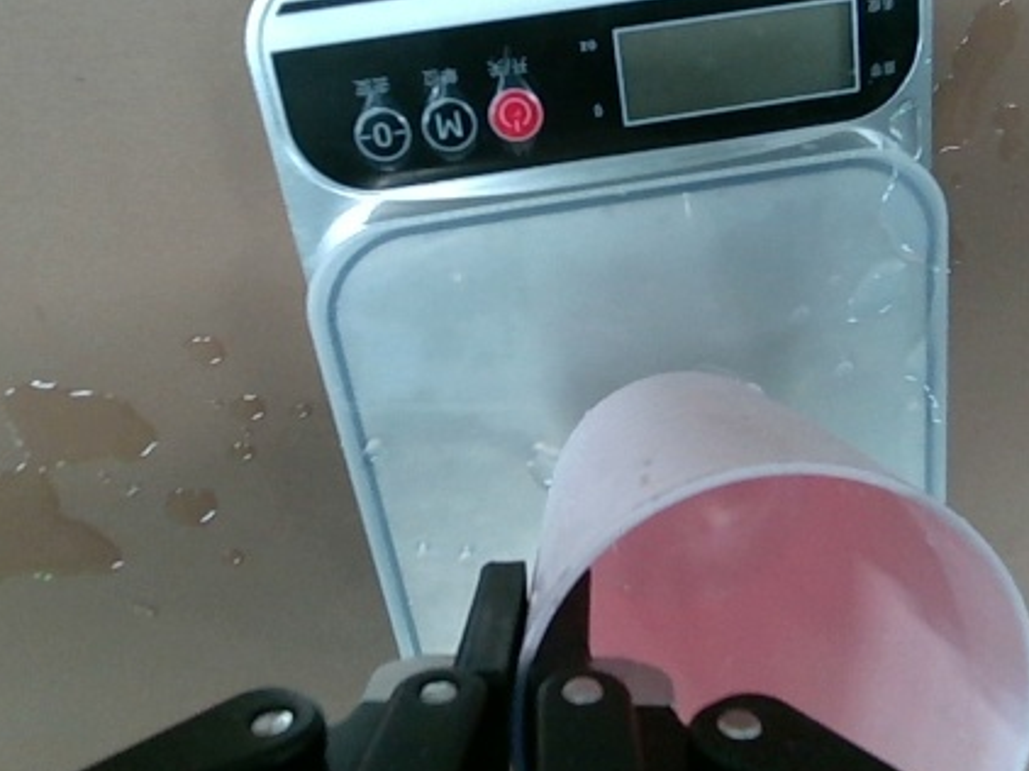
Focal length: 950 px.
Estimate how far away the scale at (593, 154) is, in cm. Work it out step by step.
True span ~ 14.0 cm
Edge pixels: (308, 319), (930, 176)
Apparent span = sqrt((930 - 308)**2 + (319 - 176)**2) = 638 px
Distance from the camera = focal length * true span / apparent span = 950 * 14.0 / 638 = 20.8 cm
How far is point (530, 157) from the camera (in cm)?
21.0
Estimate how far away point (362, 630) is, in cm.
27.9
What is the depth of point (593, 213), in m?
0.203
